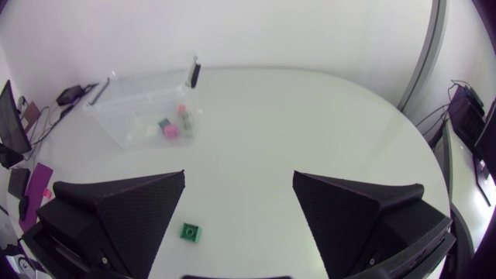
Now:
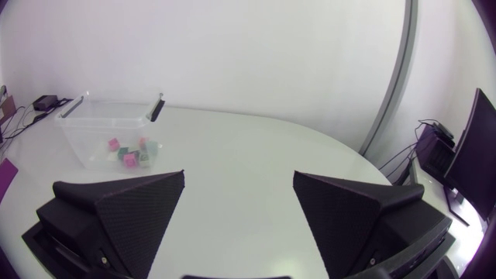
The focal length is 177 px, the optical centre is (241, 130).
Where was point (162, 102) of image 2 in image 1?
[198, 67]
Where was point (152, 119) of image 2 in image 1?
[192, 86]
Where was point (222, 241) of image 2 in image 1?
[277, 205]
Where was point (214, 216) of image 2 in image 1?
[266, 179]
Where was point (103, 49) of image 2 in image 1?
[120, 28]
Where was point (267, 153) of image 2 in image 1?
[312, 108]
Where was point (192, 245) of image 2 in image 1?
[247, 212]
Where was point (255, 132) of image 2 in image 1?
[296, 87]
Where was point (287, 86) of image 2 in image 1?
[323, 37]
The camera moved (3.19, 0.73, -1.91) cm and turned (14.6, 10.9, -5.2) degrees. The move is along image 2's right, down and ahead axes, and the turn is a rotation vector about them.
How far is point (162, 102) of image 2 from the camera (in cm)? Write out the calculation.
Same point in image 1: (198, 67)
Lens distortion: too large to triangulate
Estimated depth ≈ 40.2 cm
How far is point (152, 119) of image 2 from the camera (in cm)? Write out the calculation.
Same point in image 1: (192, 86)
Lens distortion: too large to triangulate
Estimated depth ≈ 33.0 cm
